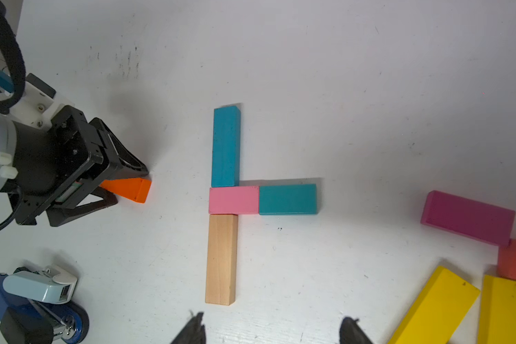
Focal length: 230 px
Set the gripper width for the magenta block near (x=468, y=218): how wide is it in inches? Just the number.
1.2
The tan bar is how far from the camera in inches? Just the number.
9.8
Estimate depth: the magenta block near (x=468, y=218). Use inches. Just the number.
7.7
